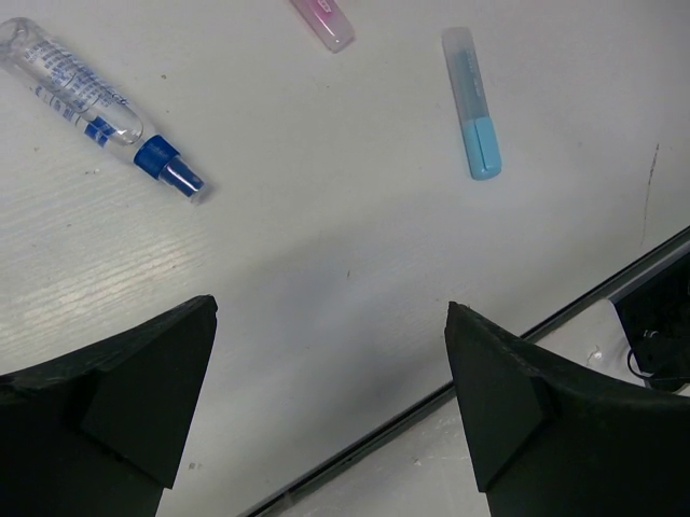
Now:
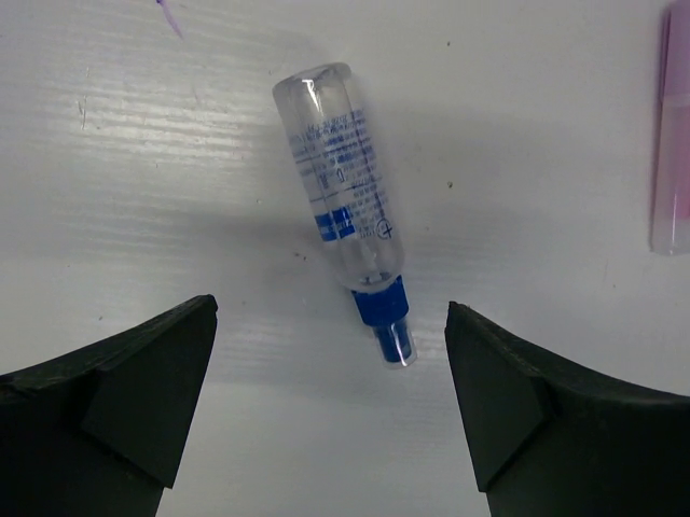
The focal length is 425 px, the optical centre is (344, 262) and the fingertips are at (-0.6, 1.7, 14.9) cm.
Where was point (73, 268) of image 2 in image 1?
out of view
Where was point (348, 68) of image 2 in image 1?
[32, 24]
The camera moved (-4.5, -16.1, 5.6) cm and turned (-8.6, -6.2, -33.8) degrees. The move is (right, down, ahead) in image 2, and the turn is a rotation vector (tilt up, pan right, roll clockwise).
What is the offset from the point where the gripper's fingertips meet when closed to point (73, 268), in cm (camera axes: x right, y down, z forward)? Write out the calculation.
Same point in image 1: out of view, so can't triangulate
Depth ~ 18.3 cm
Right of the camera = (x - centre x) * depth / focal length = (73 - 344) * 18.3 / 425 = -11.7 cm
Down from the camera = (y - centre y) * depth / focal length = (268 - 262) * 18.3 / 425 = 0.3 cm
From the fingertips = (right, down, depth) - fingertips = (-11.7, 0.3, 18.3) - (-0.6, 1.7, 14.9) = (-11.1, -1.4, 3.4) cm
Between the fingers? no
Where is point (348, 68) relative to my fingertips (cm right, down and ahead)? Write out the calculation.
Same point in image 1: (32, 24)
Lens distortion: small
Corrected for the turn = (32, 24) rotated by (8.6, 6.2, 33.8) degrees = (272, -186)
Parallax in y = -186 - 68 = -254 px
Pixels from centre = -186 - 262 = -448 px
Depth = (focal length * move down - pixels from centre * move ahead) / parallax = (425 * (-16.1) - (-448) * 5.6) / (-254) = (-6842.5 - (-2508.8)) / (-254) = -4333.7 / (-254) = 17.1 cm
Right of the camera = (x - centre x) * depth / focal length = (348 - 344) * 17.1 / 425 = 0.2 cm
Down from the camera = (y - centre y) * depth / focal length = (68 - 262) * 17.1 / 425 = -7.8 cm
From the fingertips = (right, down, depth) - fingertips = (0.2, -7.8, 17.1) - (-0.6, 1.7, 14.9) = (0.8, -9.5, 2.2) cm
Between the fingers? no
